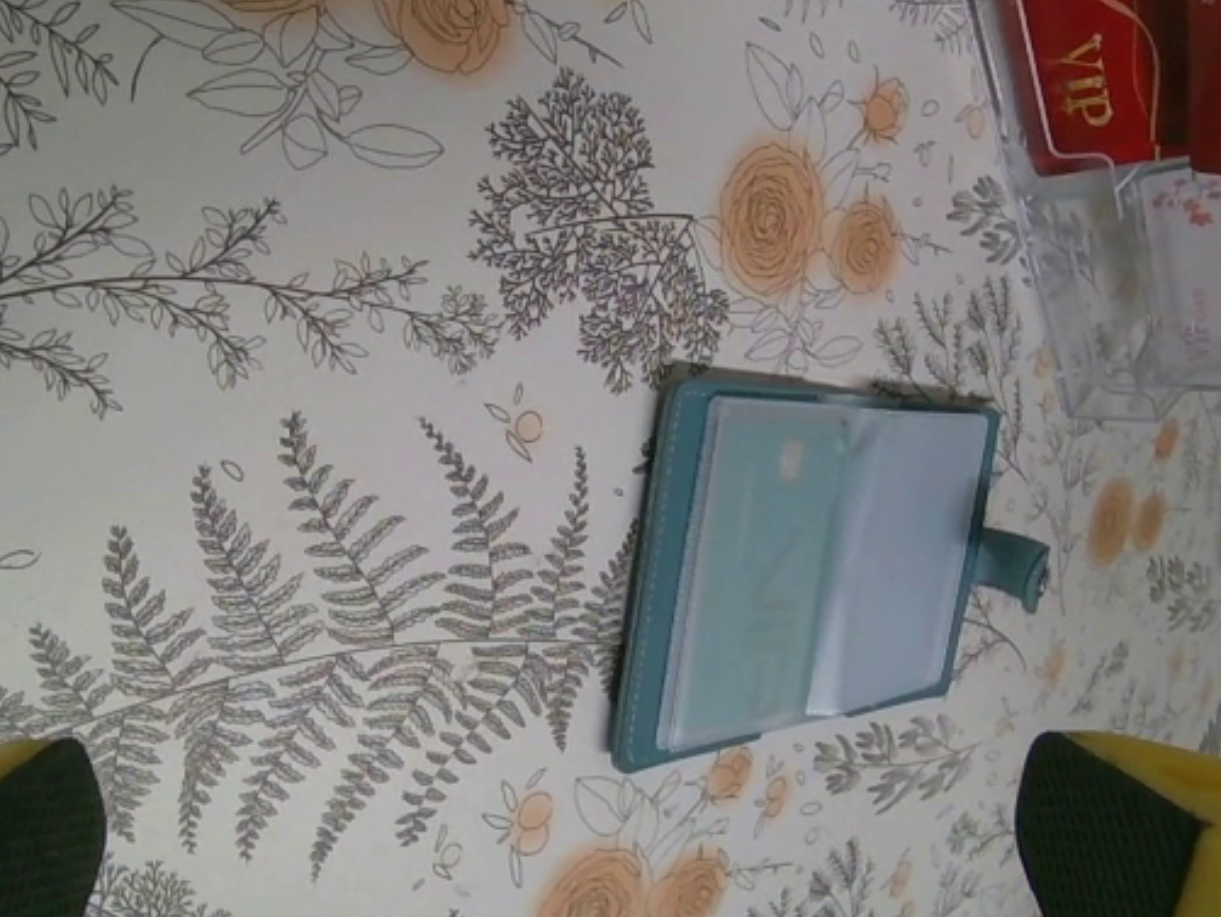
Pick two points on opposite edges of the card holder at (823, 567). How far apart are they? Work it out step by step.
Physical size ≈ 10.0 cm
Opposite edges: (819, 717), (860, 392)
Size in the image = √((860 - 819)² + (717 - 392)²) = 328 px
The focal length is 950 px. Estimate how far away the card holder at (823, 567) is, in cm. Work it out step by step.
Depth = focal length · physical size / size in the image = 950 · 10.0 / 328 = 29.0 cm
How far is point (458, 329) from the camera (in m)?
0.202
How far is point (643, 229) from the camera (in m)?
0.226
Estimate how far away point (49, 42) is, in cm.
14.9
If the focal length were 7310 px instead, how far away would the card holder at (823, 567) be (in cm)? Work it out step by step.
Depth = focal length · physical size / size in the image = 7310 · 10.0 / 328 = 222.9 cm
